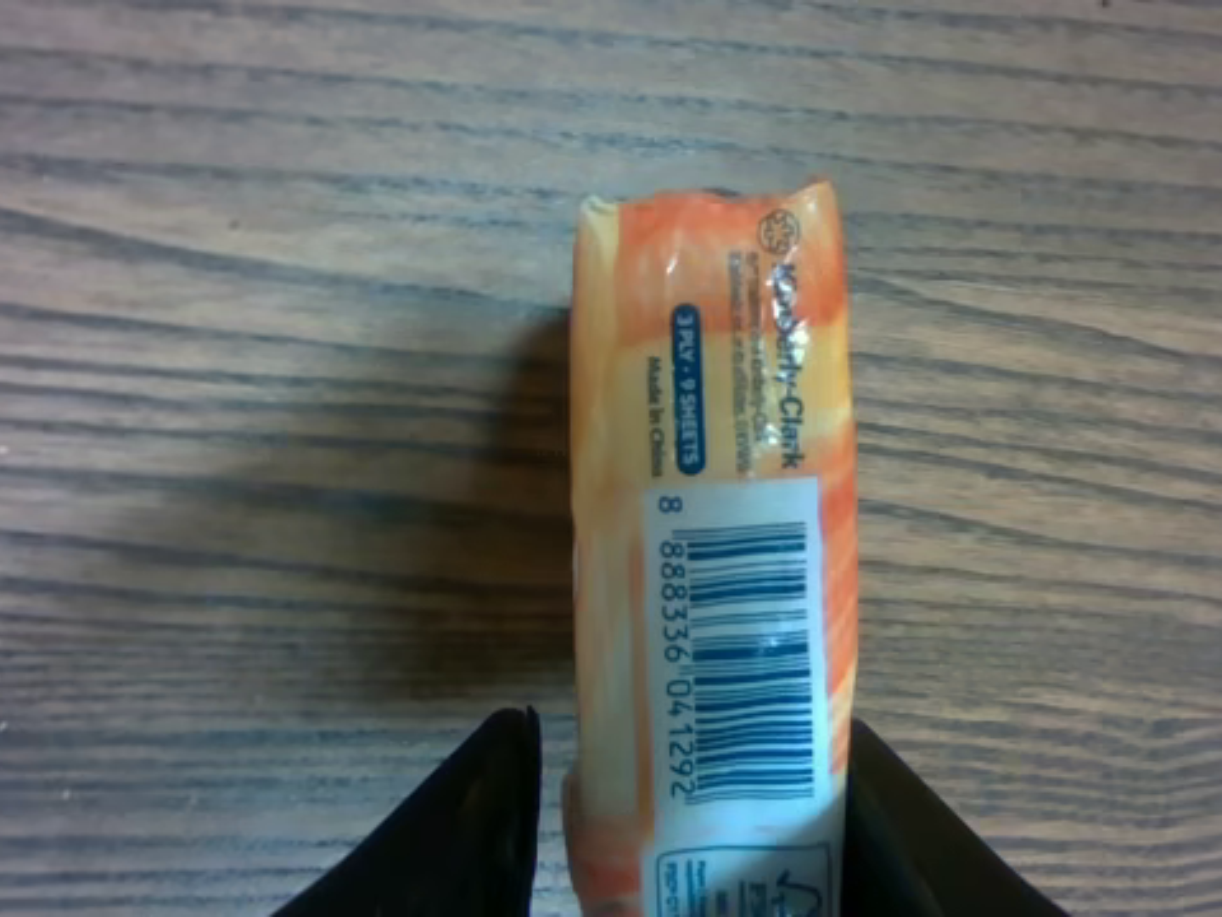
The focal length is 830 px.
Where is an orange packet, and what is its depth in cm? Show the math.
Location: (714, 505)
Opposite edges: (576, 547), (856, 550)
Apparent span = √((856 - 576)² + (550 - 547)²) = 280 px
Real span ≈ 2.5 cm
Distance from the camera = focal length · real span / apparent span = 830 · 2.5 / 280 = 7.4 cm
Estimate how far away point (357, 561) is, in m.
0.117
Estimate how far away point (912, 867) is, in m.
0.061
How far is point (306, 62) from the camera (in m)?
0.114
